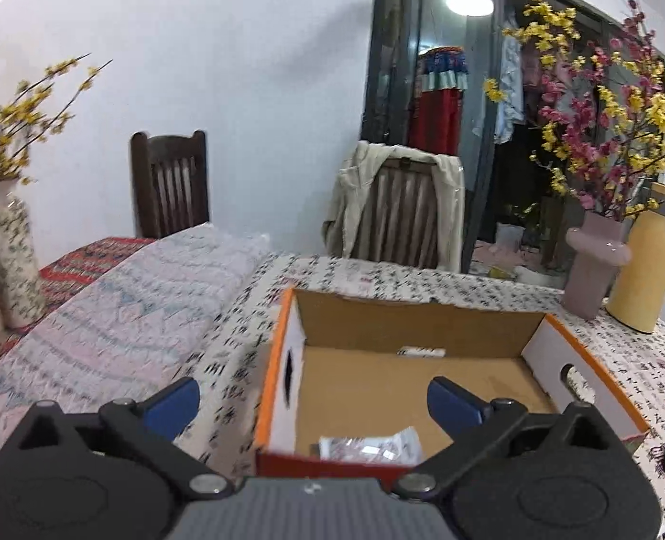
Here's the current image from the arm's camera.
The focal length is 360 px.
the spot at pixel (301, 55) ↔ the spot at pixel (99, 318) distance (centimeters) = 172
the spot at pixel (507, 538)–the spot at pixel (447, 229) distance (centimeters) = 140
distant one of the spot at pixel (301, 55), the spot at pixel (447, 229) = spot at pixel (301, 55)
